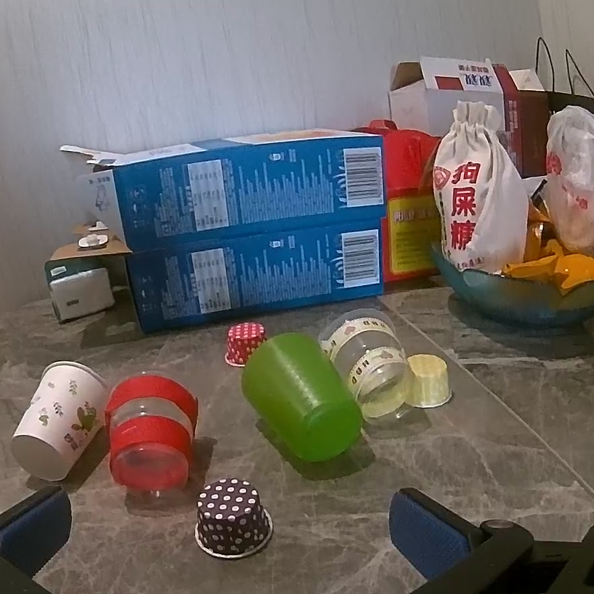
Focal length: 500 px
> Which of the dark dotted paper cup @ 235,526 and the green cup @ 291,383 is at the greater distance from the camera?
The more distant is the green cup.
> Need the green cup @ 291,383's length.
My estimate is 10.1 centimeters.
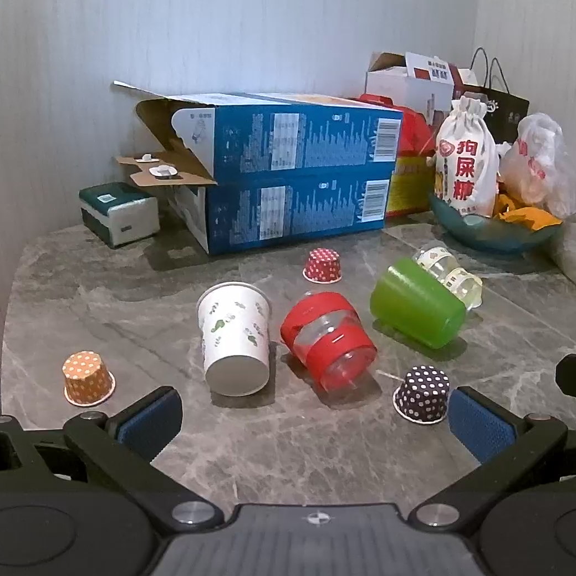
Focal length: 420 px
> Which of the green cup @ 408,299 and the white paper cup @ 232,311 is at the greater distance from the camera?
The more distant is the green cup.
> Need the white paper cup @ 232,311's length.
My estimate is 10.1 centimeters.
